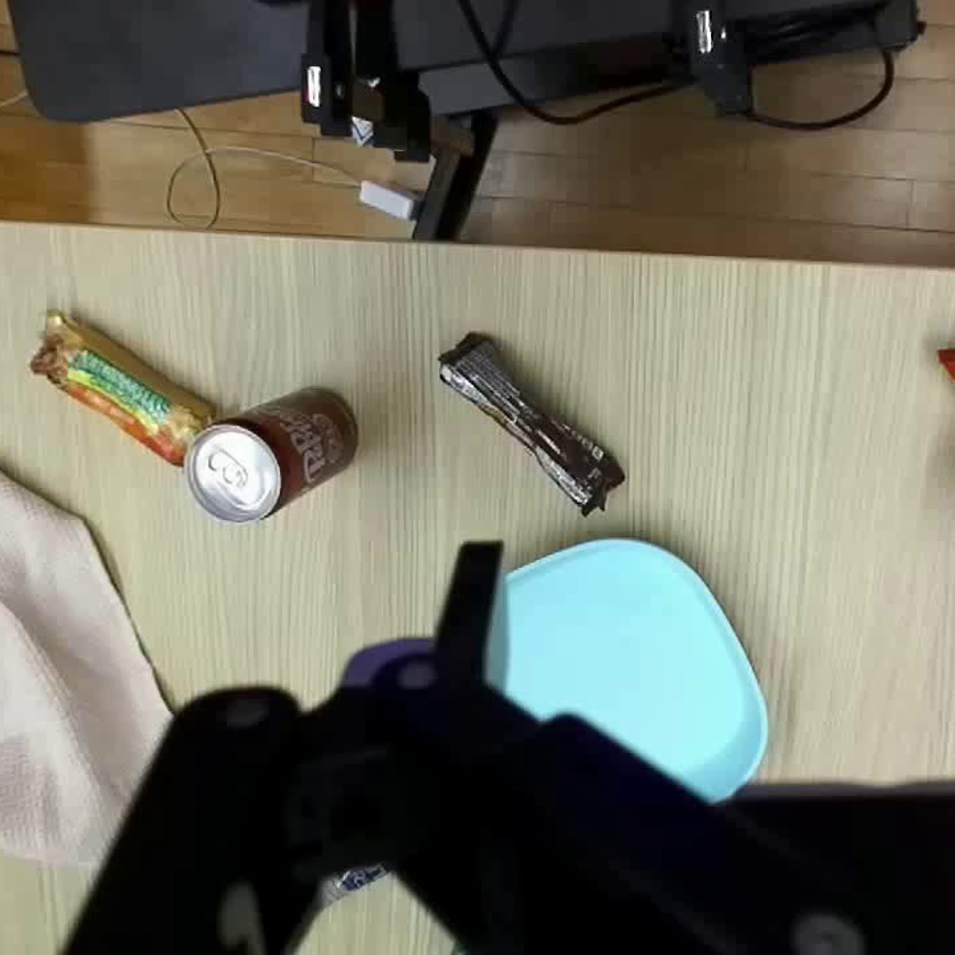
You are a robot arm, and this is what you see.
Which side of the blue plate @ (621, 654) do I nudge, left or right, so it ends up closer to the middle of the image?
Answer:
right
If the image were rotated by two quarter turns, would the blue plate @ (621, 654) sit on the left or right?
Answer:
left
